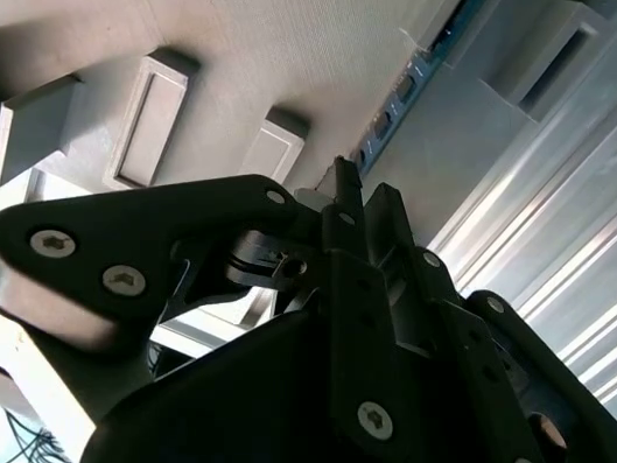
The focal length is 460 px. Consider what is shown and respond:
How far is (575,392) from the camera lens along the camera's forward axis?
0.331 ft

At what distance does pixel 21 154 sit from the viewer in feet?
0.55

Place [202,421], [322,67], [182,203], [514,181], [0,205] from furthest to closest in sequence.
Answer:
[0,205] → [514,181] → [322,67] → [182,203] → [202,421]

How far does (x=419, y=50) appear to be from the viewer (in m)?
0.16

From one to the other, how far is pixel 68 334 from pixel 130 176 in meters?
0.13

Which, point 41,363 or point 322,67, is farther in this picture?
point 322,67

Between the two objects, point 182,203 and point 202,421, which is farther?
point 182,203

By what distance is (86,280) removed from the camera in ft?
0.24

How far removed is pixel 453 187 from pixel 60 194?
179 millimetres

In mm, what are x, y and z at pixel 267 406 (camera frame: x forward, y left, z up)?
(69, 6, -26)

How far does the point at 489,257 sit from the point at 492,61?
9.2cm

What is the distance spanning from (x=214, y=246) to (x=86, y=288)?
0.116 feet

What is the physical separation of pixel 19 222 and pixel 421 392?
0.07 metres

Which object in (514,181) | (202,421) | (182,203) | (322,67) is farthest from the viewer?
(514,181)

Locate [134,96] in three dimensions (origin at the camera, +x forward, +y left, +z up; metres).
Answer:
(0.171, 0.064, 0.050)

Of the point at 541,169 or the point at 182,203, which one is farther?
the point at 541,169

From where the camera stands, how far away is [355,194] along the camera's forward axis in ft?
0.46

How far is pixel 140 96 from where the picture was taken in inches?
6.71

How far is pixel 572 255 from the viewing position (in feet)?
0.70

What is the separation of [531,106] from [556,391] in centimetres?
9.4

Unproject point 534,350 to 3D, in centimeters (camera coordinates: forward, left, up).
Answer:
(11.0, -5.5, -2.9)

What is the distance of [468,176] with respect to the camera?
191mm

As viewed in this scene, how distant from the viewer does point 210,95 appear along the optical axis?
18.1 cm
